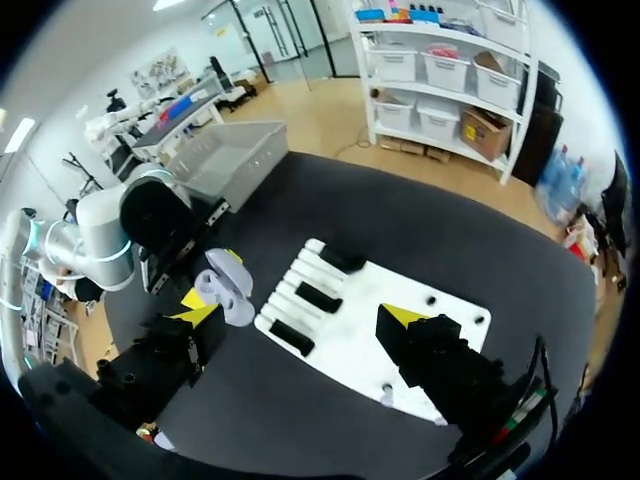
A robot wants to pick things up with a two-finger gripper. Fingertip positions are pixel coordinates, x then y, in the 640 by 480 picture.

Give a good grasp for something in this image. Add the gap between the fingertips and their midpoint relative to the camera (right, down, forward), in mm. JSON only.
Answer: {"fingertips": [[287, 351], [304, 325]], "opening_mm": 42, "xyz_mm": [-14, 131, 241]}

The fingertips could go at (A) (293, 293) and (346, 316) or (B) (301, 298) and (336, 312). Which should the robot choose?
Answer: A

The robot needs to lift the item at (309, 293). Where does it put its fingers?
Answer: [[311, 314], [328, 287]]

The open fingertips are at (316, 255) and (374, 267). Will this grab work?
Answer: Yes

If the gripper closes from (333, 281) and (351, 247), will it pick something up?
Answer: Yes

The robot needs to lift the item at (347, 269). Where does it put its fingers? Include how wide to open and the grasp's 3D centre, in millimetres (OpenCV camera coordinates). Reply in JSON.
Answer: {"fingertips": [[334, 277], [351, 249]], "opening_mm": 46, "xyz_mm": [48, 41, 281]}

